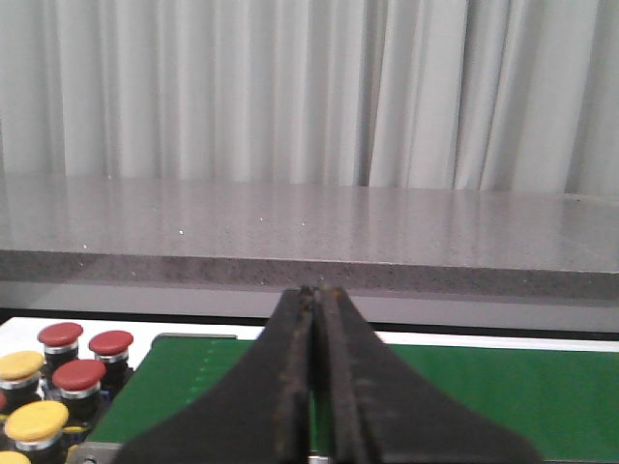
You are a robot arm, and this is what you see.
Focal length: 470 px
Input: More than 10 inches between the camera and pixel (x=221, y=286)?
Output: Yes.
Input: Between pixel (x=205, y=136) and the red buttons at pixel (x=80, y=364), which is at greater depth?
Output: Pixel (x=205, y=136).
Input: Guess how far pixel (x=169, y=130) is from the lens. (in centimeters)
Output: 122 centimeters.
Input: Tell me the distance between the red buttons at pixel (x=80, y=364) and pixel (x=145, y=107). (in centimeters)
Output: 93 centimeters.
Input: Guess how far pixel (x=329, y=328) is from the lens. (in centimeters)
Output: 10 centimeters.
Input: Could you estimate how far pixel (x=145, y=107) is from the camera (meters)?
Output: 1.20 meters.
